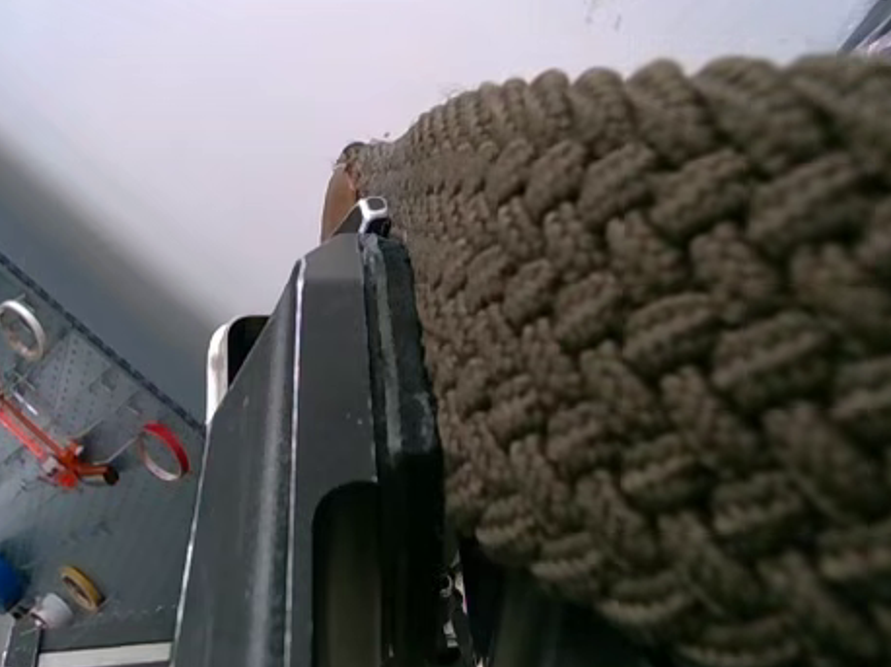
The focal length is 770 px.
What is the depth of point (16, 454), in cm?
97.2
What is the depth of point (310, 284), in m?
0.07
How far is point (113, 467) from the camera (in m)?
0.89
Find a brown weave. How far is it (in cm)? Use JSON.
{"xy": [705, 290], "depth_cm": 5.6}
